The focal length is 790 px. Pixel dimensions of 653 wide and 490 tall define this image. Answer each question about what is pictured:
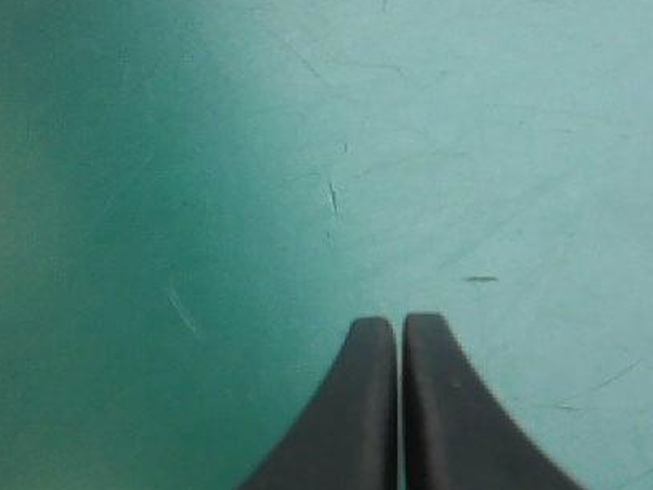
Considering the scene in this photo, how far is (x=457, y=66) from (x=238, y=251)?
3.52 inches

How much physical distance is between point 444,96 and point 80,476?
14.8 cm

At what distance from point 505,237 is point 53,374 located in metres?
0.133

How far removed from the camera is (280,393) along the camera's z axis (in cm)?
22.4

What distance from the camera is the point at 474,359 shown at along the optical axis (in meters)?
0.220

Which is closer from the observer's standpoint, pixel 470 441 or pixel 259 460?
pixel 470 441

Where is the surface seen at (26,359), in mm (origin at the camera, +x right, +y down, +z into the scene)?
(-83, 31, 235)

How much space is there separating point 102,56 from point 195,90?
0.034 m

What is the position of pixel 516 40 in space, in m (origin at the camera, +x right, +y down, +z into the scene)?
(0.061, -0.065, 0.245)

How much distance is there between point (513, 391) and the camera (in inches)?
8.50

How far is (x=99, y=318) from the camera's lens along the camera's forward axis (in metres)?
0.236

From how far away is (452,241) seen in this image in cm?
22.9

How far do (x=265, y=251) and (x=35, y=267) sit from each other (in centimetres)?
6.7

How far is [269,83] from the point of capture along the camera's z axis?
0.824 feet

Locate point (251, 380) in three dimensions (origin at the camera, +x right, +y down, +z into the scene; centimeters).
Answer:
(-2.0, 3.7, 22.6)

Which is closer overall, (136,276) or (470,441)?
(470,441)

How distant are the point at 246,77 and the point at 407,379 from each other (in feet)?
0.563

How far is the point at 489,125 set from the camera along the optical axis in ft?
0.780

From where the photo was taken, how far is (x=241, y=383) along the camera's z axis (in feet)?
0.740

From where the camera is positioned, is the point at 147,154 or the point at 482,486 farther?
the point at 147,154

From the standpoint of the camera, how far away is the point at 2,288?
0.795 feet
